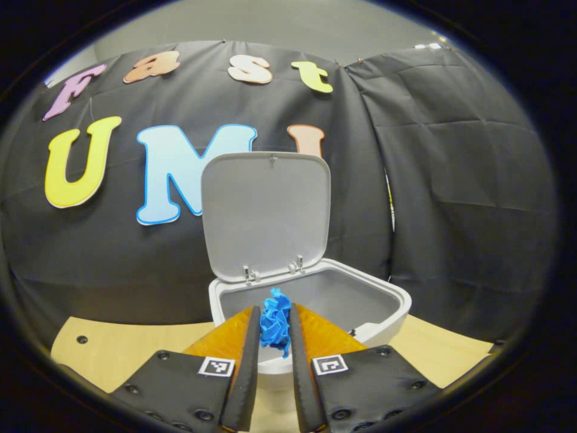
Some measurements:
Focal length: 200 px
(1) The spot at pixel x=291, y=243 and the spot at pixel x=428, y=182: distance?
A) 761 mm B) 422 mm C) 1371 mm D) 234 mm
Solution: A) 761 mm
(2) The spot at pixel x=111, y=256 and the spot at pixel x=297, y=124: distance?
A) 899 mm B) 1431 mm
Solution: A) 899 mm
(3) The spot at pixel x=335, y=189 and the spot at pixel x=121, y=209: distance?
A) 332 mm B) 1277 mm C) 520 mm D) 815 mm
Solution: D) 815 mm
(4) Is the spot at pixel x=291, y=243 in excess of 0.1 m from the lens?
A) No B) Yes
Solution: B) Yes
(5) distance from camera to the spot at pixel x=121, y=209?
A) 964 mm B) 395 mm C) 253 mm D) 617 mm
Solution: B) 395 mm
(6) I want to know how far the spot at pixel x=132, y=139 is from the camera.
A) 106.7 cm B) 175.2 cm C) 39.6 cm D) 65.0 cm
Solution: C) 39.6 cm
